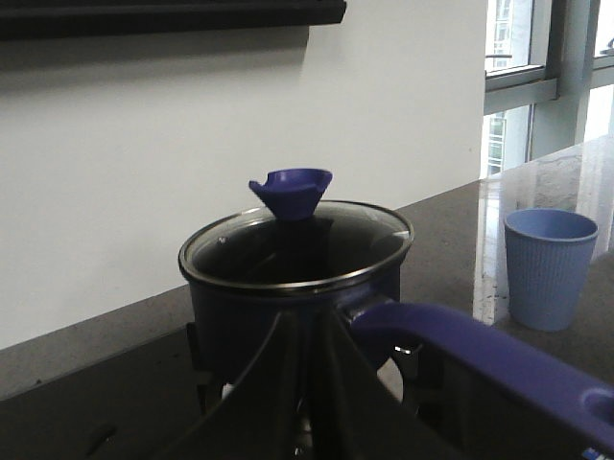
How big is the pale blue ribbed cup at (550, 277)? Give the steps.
Physical size: about 12.1 cm
Edge pixels: (550, 209), (550, 331)
Size in the image = 331 - 209 = 122 px
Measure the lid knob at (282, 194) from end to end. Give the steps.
Physical size: about 4.6 cm
Edge pixels: (255, 194), (322, 194)
Size in the image = 322 - 255 = 67 px
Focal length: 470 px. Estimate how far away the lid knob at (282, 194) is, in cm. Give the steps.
Depth = focal length * physical size / size in the image = 470 * 4.6 / 67 = 32.3 cm
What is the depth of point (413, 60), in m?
0.731
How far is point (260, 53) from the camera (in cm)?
57.7
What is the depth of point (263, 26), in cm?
51.0
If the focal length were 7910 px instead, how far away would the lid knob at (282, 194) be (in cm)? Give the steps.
Depth = focal length * physical size / size in the image = 7910 * 4.6 / 67 = 543.1 cm
